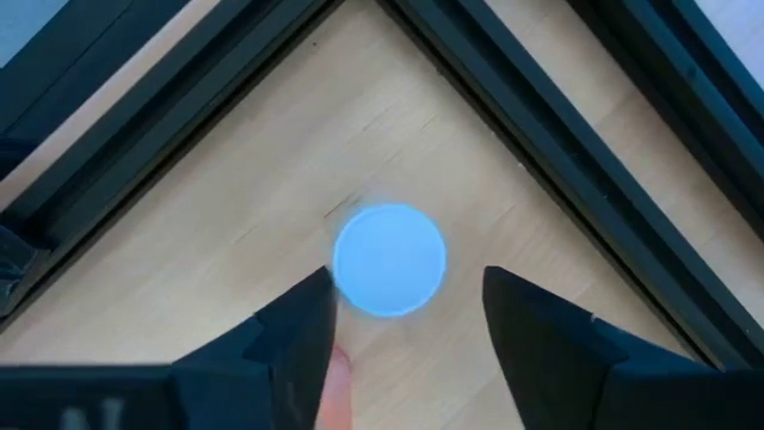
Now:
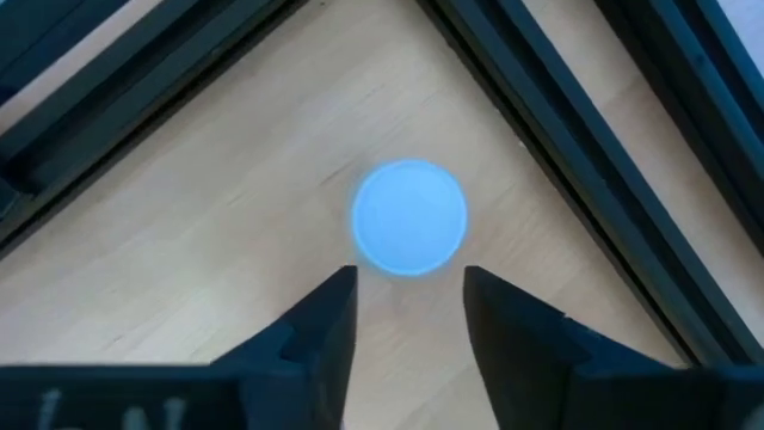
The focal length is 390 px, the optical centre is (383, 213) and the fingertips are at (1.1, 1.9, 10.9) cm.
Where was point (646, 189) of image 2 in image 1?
[647, 201]
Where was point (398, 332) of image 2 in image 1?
[408, 360]
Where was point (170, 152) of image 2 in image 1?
[177, 198]
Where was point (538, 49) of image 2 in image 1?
[526, 74]
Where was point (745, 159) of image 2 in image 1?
[747, 164]
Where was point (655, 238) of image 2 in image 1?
[662, 250]
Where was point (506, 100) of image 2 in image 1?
[500, 124]
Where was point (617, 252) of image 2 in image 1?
[626, 267]
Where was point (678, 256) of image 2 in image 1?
[687, 267]
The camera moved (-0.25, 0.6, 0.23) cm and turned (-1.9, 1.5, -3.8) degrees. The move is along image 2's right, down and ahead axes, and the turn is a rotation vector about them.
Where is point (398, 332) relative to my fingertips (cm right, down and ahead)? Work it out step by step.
Match in image 1: (408, 360)
Lens distortion: small, but there's too little parallax to triangulate reliably
Depth ≈ 15.4 cm
Right of the camera = (x − centre x) × depth ÷ focal length = (398 − 383) × 15.4 ÷ 390 = 0.6 cm
Down from the camera = (y − centre y) × depth ÷ focal length = (332 − 213) × 15.4 ÷ 390 = 4.7 cm
Offset = (right, down, depth) − fingertips = (0.6, 4.7, 15.4) − (1.1, 1.9, 10.9) = (-0.5, 2.8, 4.5) cm
Between the fingers? no
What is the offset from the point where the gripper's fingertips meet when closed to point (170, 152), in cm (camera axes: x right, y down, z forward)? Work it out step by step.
Match in image 1: (177, 198)
Lens distortion: small
Without the rotation = (177, 198) rotated by (1.9, -1.5, 3.8) degrees = (165, 171)
Shift in y = 171 − 152 = 19 px
Pixels from centre = 171 − 213 = -42 px
Depth = (focal length × move down − pixels from centre × move ahead) ÷ shift = (390 × 0.6 − (-42) × 0.23) ÷ 19 = (234 − (-9.66)) ÷ 19 = 243.66 ÷ 19 = 12.8 cm
Right of the camera = (x − centre x) × depth ÷ focal length = (170 − 383) × 12.8 ÷ 390 = -7.0 cm
Down from the camera = (y − centre y) × depth ÷ focal length = (152 − 213) × 12.8 ÷ 390 = -2.0 cm
Offset = (right, down, depth) − fingertips = (-7.0, -2.0, 12.8) − (1.1, 1.9, 10.9) = (-8.1, -3.9, 1.9) cm
Between the fingers? no
